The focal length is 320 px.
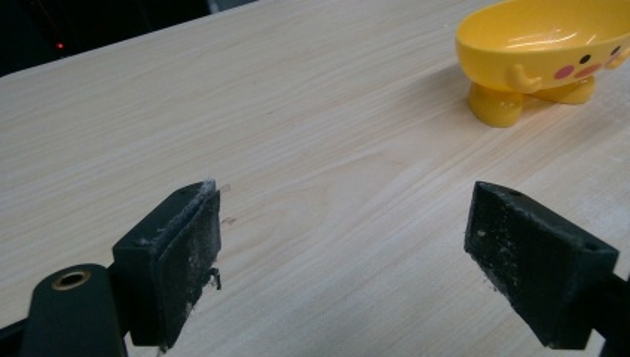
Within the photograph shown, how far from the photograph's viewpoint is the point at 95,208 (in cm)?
21.4

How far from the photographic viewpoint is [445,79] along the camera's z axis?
27.3 cm

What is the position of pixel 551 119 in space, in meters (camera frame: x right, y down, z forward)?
(0.168, -0.042, 0.227)

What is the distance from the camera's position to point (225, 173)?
22.3 centimetres

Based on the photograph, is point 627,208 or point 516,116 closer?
point 627,208

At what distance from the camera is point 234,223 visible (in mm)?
195

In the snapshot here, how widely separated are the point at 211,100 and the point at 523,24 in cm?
25.7

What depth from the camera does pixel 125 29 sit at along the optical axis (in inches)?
42.37

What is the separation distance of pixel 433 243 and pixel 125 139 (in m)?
0.244

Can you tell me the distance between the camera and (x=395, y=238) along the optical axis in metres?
0.178

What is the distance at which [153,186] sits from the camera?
222 mm

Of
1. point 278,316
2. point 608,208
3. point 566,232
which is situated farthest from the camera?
point 608,208

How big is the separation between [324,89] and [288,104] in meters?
0.035

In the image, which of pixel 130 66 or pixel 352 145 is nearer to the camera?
pixel 352 145

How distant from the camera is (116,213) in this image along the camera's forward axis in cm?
20.9

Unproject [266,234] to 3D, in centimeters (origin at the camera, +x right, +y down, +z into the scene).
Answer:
(-2.8, 3.2, 18.8)

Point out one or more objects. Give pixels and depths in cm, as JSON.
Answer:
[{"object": "bowl", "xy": [546, 51], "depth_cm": 18.3}]

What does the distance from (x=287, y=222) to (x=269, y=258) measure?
0.024 metres
